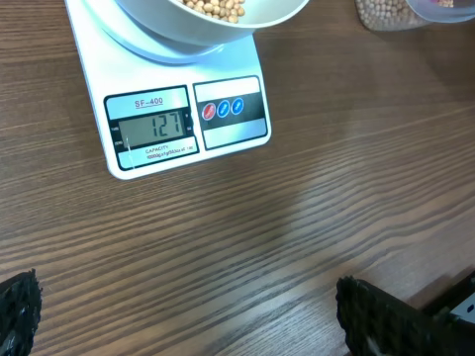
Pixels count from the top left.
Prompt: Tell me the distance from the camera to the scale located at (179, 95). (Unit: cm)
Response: 25.3

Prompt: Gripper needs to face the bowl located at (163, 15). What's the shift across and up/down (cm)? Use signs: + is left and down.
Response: 1.9, -7.6

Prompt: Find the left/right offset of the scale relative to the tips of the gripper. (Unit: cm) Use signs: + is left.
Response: 1.4

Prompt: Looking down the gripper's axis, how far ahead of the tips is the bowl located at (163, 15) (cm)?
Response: 13.6

